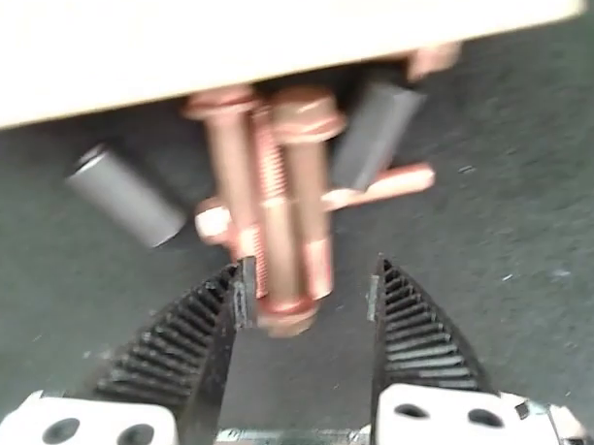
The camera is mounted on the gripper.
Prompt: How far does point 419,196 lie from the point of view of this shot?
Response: That's 5.6 inches.

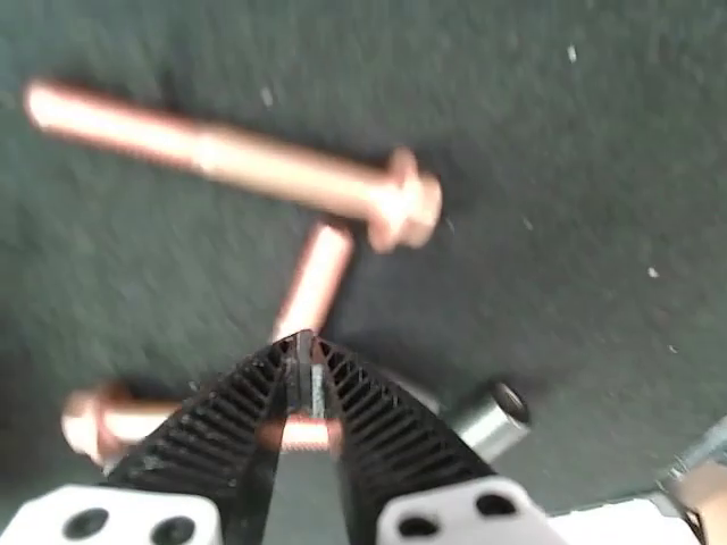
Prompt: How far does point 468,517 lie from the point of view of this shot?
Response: That's 2.9 inches.

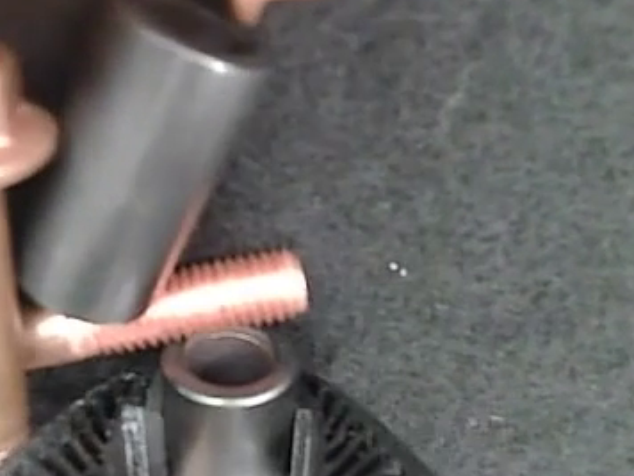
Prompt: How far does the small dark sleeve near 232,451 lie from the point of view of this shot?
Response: That's 4.6 inches.

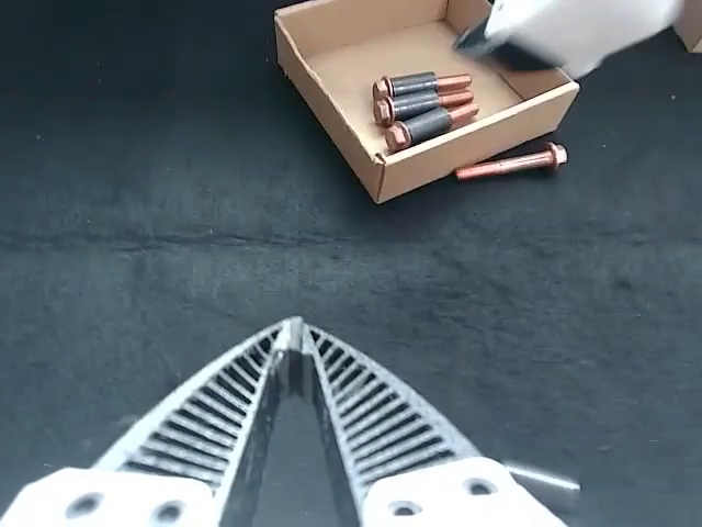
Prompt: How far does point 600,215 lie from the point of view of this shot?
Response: That's 12.7 inches.

